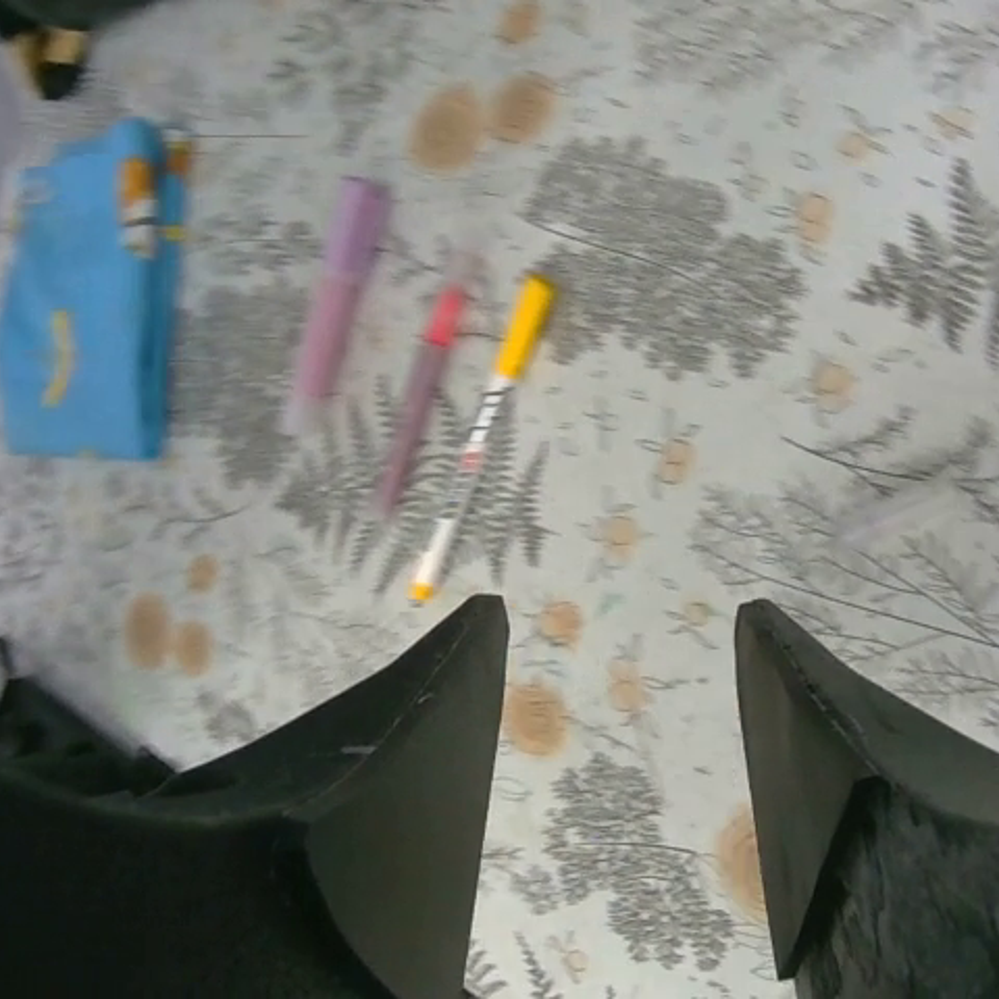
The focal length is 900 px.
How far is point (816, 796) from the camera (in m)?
0.088
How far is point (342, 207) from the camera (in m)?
0.395
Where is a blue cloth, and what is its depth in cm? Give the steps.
Location: (86, 313)
Opposite edges: (72, 453), (101, 136)
Apparent size = √((101 - 72)² + (453 - 136)²) = 318 px
True size ≈ 17.5 cm
Depth = focal length × true size / apparent size = 900 × 17.5 / 318 = 49.5 cm
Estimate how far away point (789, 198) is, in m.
0.312
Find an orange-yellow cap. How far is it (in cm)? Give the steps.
Location: (533, 292)
Opposite edges: (507, 378), (542, 277)
Apparent size = √((542 - 507)² + (378 - 277)²) = 107 px
True size ≈ 4.1 cm
Depth = focal length × true size / apparent size = 900 × 4.1 / 107 = 34.5 cm
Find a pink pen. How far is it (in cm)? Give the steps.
Location: (354, 229)
Opposite edges: (300, 431), (370, 181)
Apparent size = √((370 - 300)² + (431 - 181)²) = 260 px
True size ≈ 12.0 cm
Depth = focal length × true size / apparent size = 900 × 12.0 / 260 = 41.5 cm
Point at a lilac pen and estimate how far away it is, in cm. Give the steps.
Location: (452, 300)
Opposite edges: (380, 512), (466, 253)
Apparent size = √((466 - 380)² + (512 - 253)²) = 273 px
True size ≈ 11.8 cm
Depth = focal length × true size / apparent size = 900 × 11.8 / 273 = 38.9 cm
